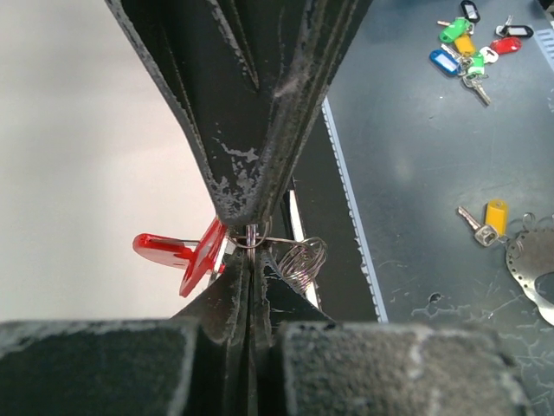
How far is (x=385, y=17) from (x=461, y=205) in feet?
1.005

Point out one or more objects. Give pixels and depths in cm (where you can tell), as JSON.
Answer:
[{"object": "yellow-tagged key", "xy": [491, 219], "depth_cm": 44.5}, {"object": "red-tagged key", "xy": [180, 253]}]

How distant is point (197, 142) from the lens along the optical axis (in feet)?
0.320

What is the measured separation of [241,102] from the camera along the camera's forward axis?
0.088 m

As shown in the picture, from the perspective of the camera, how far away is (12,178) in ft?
1.380

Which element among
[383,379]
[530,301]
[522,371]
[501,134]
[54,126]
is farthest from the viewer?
[501,134]

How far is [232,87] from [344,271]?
34.5cm

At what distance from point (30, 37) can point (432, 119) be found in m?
0.562

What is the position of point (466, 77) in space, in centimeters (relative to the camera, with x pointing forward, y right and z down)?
(52.4, 25.9, -17.9)

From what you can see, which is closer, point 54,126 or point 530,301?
point 530,301

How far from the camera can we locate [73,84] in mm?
477

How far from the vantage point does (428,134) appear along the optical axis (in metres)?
0.486

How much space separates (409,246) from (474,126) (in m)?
0.197

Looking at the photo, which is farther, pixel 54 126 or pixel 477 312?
pixel 54 126

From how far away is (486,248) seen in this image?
432 mm

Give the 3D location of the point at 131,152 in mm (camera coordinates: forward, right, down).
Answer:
(448, -180, -69)

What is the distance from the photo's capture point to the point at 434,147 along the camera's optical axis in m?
0.479

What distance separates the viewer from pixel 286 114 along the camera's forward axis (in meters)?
0.084
